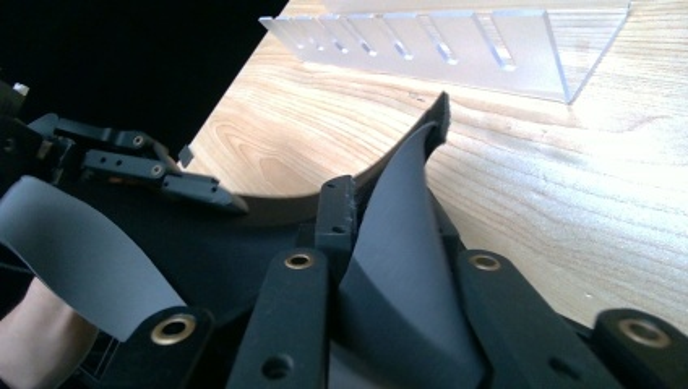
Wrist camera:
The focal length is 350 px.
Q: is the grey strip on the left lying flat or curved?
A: curved
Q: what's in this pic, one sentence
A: A close-up of black jointed gripper parts with curved grey flexible strips over a light wood surface, with a clear slotted plastic piece behind them.
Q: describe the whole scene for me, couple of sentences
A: Black gripper links with brass-coloured rings at the joints fill the foreground, along with dark grey flexible strips. Behind them is a light wood-grain surface with a clear plastic holder that has a row of slots. Part of a person's hand or arm shows at the lower left, and the upper left background is very dark.
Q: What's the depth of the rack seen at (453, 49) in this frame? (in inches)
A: 8.2
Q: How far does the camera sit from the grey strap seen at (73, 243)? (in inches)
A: 6.3
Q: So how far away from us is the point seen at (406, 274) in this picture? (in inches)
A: 2.9
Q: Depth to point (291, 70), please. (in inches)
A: 16.4
